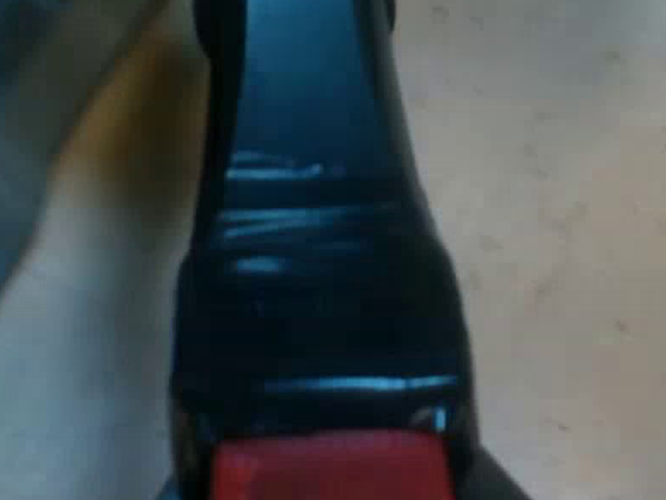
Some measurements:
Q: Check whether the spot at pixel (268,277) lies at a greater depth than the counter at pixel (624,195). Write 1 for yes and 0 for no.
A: 0
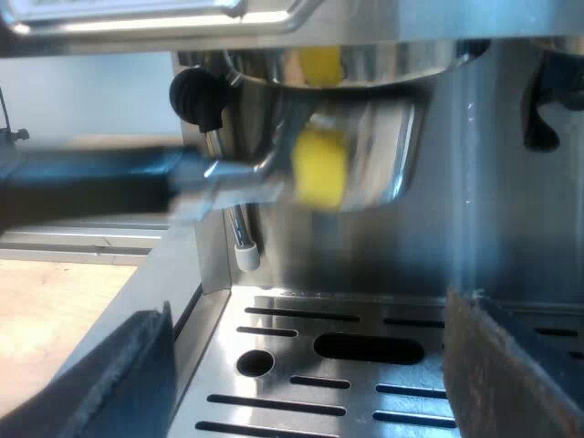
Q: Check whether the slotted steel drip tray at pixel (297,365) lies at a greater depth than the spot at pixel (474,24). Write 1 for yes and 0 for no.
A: 1
